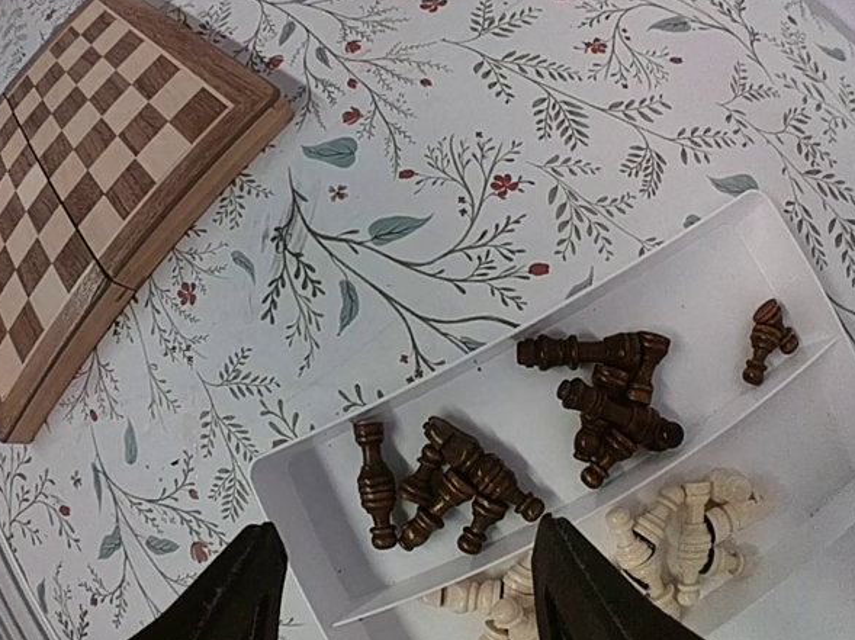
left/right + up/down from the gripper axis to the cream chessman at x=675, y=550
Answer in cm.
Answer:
Right: 12.2 centimeters; down: 9.1 centimeters.
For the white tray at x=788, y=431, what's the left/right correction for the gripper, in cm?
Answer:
Right: 18.9 centimeters.
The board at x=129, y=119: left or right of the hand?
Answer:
Left.
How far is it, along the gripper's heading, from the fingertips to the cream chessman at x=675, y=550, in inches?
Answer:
1.9 inches.
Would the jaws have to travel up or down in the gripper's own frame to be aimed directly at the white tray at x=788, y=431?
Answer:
Down.
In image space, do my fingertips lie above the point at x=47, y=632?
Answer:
Yes.
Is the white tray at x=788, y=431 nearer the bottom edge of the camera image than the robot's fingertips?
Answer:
No.
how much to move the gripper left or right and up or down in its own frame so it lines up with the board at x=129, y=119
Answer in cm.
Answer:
Left: 17.4 centimeters; up: 7.3 centimeters.
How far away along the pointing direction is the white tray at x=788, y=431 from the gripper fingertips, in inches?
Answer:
2.9 inches.
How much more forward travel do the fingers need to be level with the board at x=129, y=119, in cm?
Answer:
23.5 centimeters.
